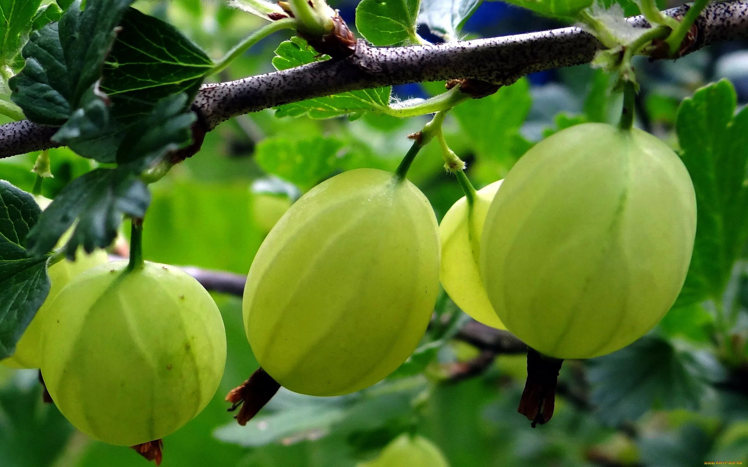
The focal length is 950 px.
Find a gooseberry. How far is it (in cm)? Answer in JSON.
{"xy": [588, 240], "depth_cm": 7.9}
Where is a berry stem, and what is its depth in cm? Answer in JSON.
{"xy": [426, 104], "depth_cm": 9.5}
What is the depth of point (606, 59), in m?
0.085
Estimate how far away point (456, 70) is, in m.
0.092
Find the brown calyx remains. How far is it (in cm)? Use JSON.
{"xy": [539, 388], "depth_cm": 8.8}
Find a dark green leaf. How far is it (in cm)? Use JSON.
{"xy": [650, 379], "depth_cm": 14.8}
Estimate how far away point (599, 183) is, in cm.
8.0
